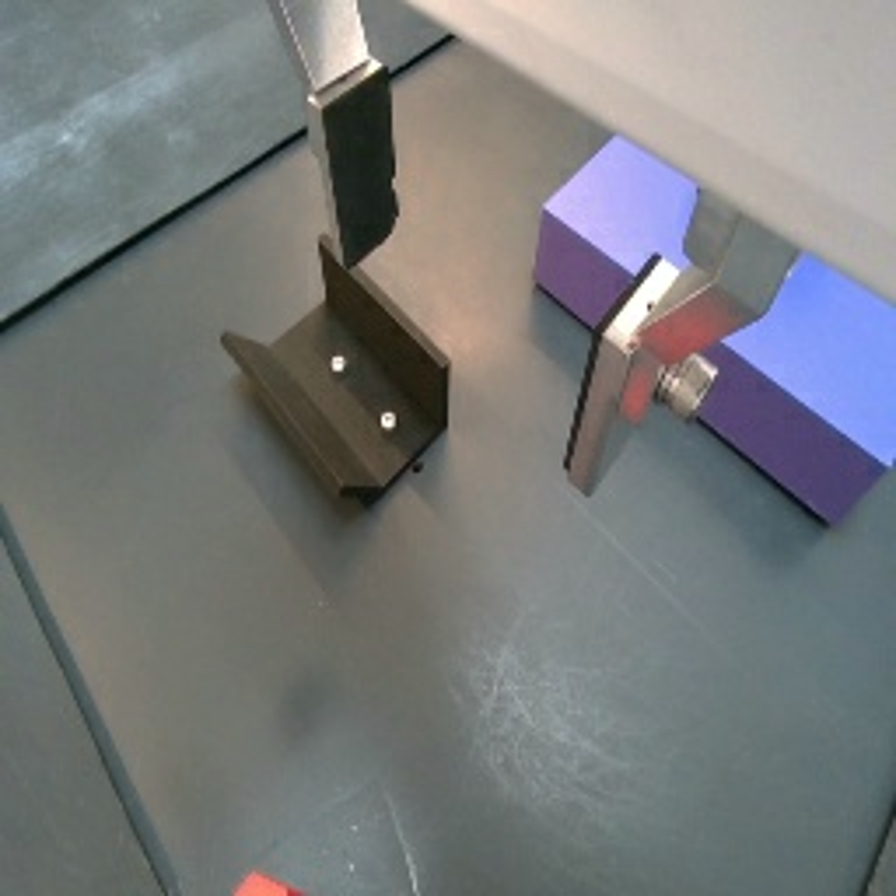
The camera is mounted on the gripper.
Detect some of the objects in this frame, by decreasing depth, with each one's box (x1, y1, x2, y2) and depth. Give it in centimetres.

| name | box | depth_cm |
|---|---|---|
| black metal bracket | [220, 238, 448, 504] | 36.4 |
| purple rectangular block | [536, 136, 896, 522] | 30.4 |

